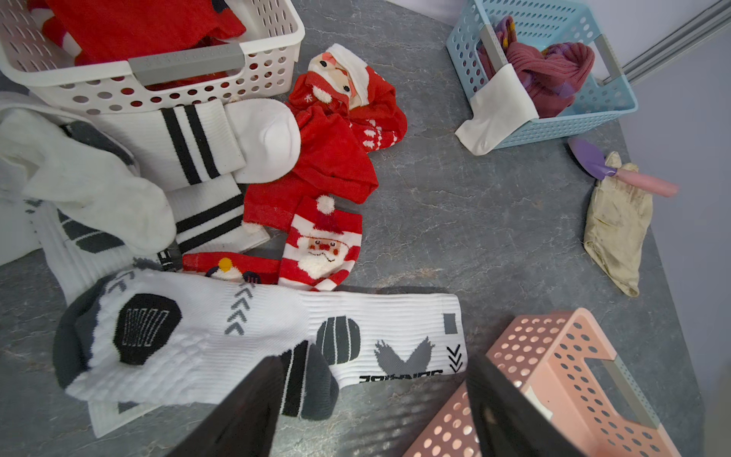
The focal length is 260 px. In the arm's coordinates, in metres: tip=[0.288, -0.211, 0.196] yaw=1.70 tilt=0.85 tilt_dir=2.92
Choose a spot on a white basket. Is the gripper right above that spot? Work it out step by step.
White basket: at (102, 88)
Spot straight below the gripper: (308, 337)
Gap right in the picture ≈ -0.168 m
Gap up in the picture ≈ 0.171 m
Picture right, in the arm's axes = (cos(yaw), sin(yaw)) = (cos(1.70), sin(1.70)) = (-0.129, 0.992)
Picture up, in the arm's axes = (-sin(yaw), cos(yaw)) = (-0.992, -0.129)
Move = gap right * picture right + gap up * picture up = -0.168 * (-0.129, 0.992) + 0.171 * (-0.992, -0.129) = (-0.148, -0.189) m
New position = tip + move = (0.288, -0.211) + (-0.148, -0.189) = (0.140, -0.400) m
Length of the move = sqrt((-0.148)^2 + (-0.189)^2) = 0.240 m
Lined up (within 0.02 m)? 0.240 >= 0.02, so no
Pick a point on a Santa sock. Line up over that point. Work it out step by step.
Santa sock: at (326, 232)
Spot straight below the gripper: (308, 337)
Gap right in the picture ≈ 0.016 m
Gap up in the picture ≈ 0.097 m
Picture right, in the arm's axes = (cos(yaw), sin(yaw)) = (cos(1.70), sin(1.70)) = (-0.129, 0.992)
Picture up, in the arm's axes = (-sin(yaw), cos(yaw)) = (-0.992, -0.129)
Move = gap right * picture right + gap up * picture up = 0.016 * (-0.129, 0.992) + 0.097 * (-0.992, -0.129) = (-0.098, 0.003) m
New position = tip + move = (0.288, -0.211) + (-0.098, 0.003) = (0.190, -0.208) m
Length of the move = sqrt((-0.098)^2 + 0.003^2) = 0.098 m
Lined up to begin with (within 0.02 m)? 0.098 >= 0.02, so no
